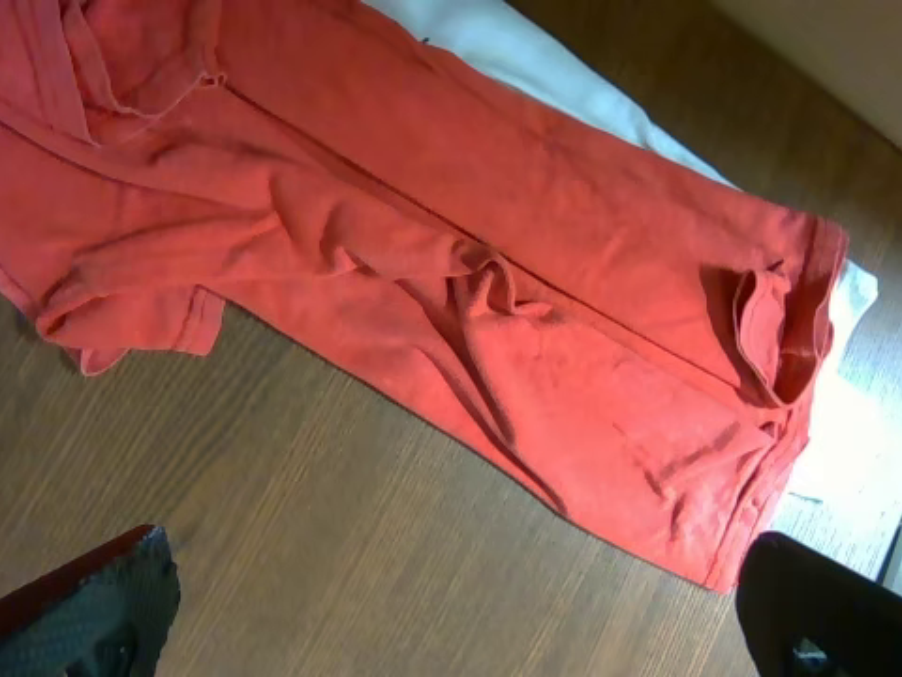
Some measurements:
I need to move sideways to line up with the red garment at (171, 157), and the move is 129 mm left.
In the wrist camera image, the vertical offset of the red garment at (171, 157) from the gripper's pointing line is 31 mm up.
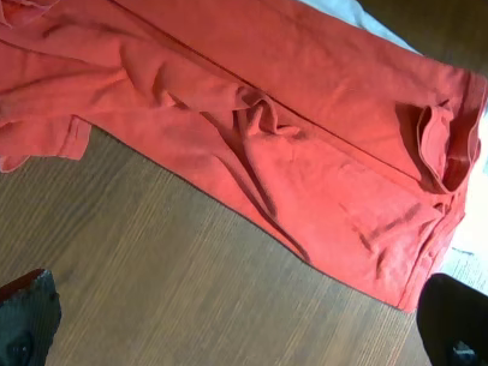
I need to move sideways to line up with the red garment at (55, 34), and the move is 129 mm left.
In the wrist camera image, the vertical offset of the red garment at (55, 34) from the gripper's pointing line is 31 mm up.
